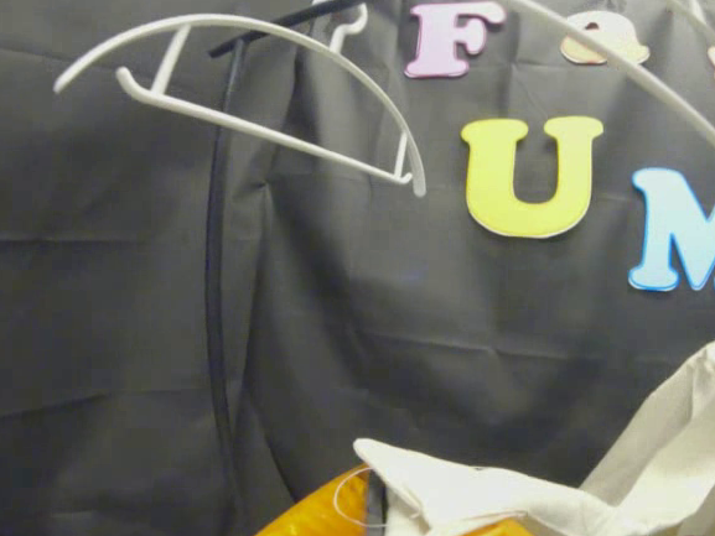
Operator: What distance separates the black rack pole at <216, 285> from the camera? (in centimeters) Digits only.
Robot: 40.7
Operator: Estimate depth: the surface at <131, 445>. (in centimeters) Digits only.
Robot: 70.4
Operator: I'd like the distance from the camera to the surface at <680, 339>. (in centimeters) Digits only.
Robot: 58.0
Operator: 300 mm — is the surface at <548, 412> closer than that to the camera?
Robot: no
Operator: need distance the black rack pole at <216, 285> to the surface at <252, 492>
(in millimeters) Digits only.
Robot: 876
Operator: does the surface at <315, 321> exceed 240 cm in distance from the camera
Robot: no
